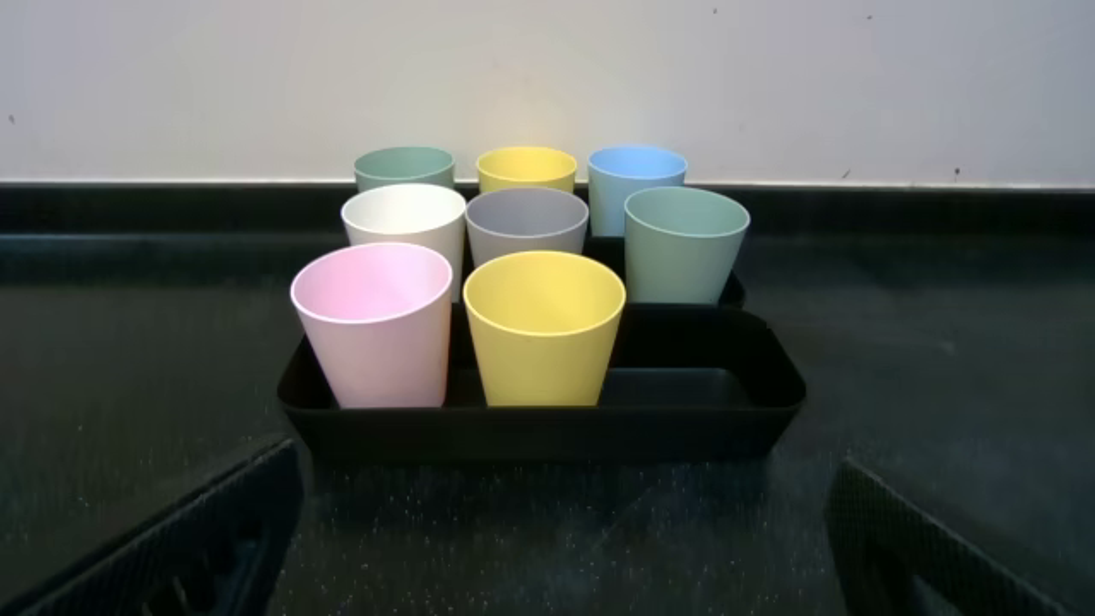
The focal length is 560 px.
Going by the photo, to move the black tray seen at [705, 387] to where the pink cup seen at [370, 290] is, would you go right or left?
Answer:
left
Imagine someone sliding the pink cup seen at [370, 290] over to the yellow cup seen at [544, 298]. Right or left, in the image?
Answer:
right
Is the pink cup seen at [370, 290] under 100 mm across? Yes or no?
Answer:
Yes.
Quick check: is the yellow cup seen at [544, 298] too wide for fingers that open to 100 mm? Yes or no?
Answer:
No.
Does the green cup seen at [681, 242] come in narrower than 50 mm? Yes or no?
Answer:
No.
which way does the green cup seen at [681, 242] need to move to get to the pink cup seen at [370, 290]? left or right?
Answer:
left
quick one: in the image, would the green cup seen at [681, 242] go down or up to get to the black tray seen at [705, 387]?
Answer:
down
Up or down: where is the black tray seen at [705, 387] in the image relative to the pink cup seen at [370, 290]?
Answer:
down
